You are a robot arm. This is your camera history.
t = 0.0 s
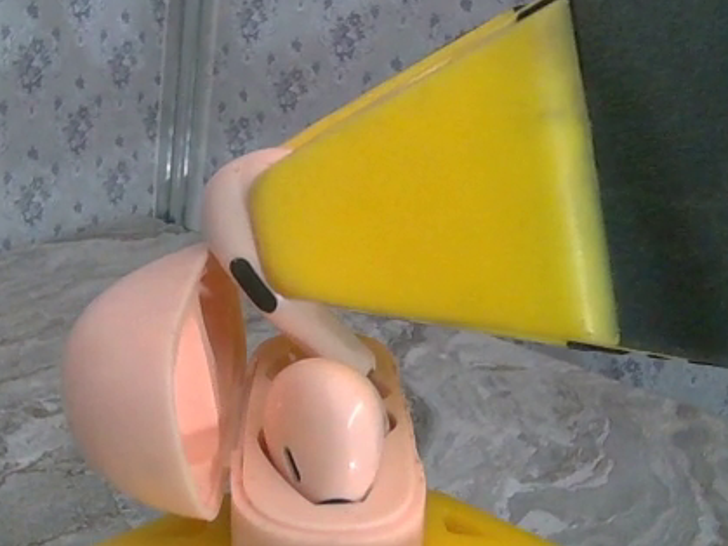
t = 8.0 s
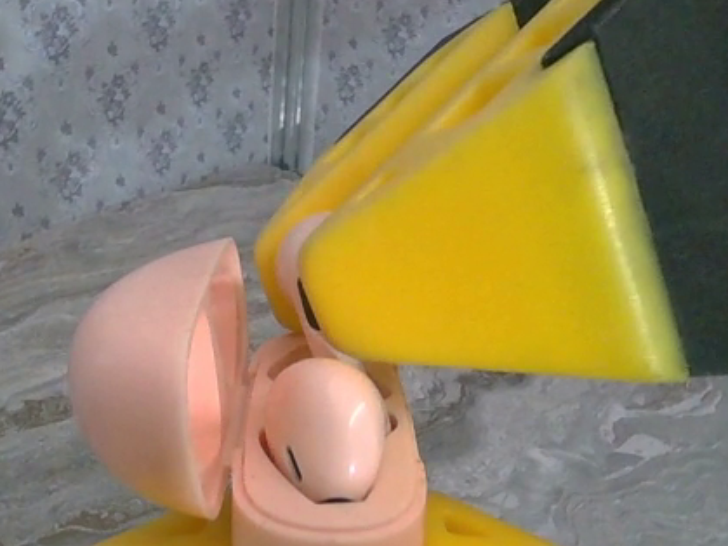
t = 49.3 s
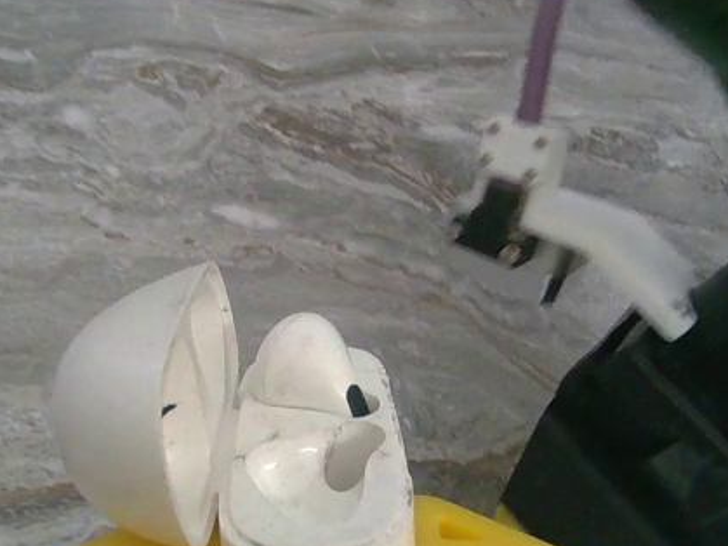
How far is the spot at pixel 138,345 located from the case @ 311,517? roughly 25 mm
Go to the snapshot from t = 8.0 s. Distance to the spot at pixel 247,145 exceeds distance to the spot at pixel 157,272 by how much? 756 mm farther.
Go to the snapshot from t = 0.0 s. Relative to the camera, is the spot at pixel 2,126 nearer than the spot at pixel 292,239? no
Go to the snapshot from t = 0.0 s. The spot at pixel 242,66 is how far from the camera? The depth is 756 mm.
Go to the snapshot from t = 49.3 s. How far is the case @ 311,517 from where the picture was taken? The camera is 68 mm from the case @ 311,517.
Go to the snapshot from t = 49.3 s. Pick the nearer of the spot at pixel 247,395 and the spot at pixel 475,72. Should be the spot at pixel 247,395.
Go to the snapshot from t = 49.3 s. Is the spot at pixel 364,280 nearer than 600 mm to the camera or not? yes
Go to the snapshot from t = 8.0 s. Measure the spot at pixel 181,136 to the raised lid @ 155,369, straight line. Around 714 mm, point to point.
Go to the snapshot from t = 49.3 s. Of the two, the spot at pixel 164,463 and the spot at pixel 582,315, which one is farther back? Probably the spot at pixel 582,315.
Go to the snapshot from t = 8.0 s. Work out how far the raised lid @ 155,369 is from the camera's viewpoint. Roughly 62 mm.
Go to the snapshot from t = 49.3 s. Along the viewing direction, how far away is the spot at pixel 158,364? Maybe 67 mm.
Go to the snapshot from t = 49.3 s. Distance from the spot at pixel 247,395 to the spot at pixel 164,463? ~23 mm
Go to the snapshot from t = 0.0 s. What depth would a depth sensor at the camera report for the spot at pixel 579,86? Roughly 69 mm.
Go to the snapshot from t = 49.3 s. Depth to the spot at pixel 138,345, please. 70 mm or so.
